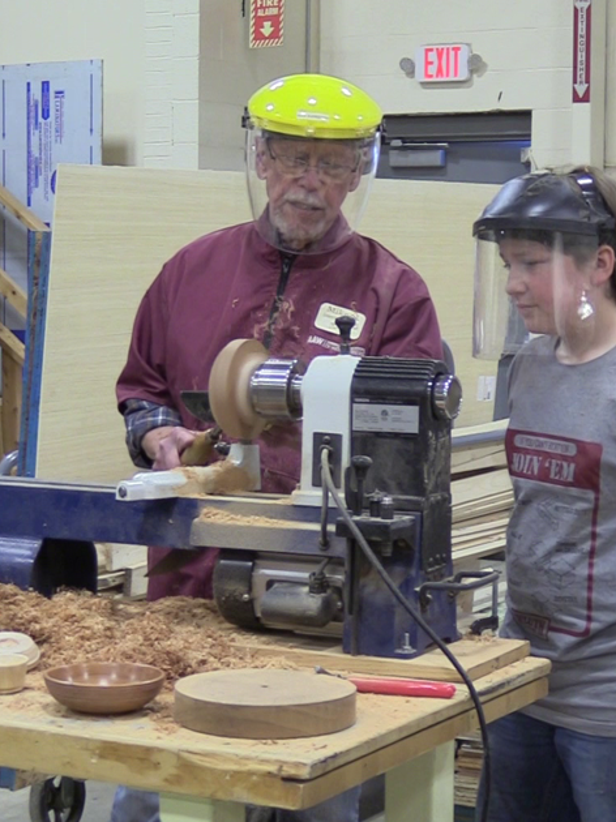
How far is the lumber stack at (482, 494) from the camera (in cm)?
350.8
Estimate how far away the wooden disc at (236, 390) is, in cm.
214.6
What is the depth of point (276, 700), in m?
1.66
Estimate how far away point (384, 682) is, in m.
1.86
